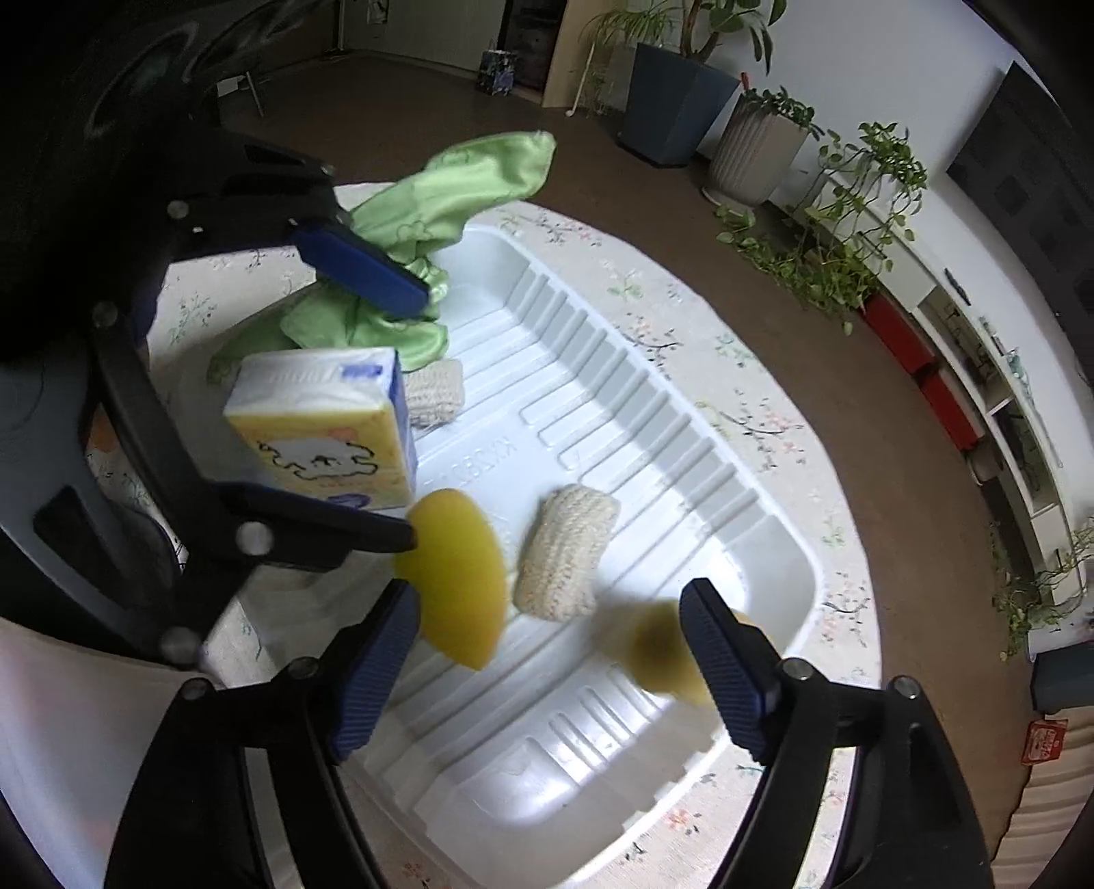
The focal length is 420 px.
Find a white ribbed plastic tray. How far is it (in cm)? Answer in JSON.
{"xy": [683, 438], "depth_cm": 18.5}
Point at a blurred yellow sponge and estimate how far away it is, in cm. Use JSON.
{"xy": [656, 649], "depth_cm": 13.5}
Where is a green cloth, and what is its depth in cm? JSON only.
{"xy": [437, 191], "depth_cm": 12.2}
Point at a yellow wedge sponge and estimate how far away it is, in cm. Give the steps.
Position in the image: (455, 574)
Endpoints: (421, 499), (492, 657)
Span in pixels = sqrt((492 - 421)^2 + (657 - 499)^2) = 173 px
Physical span ≈ 5.9 cm
Depth = focal length * physical span / span in pixels = 420 * 5.9 / 173 = 14.3 cm
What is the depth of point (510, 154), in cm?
11.9
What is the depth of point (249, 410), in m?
0.09
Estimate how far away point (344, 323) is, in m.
0.15
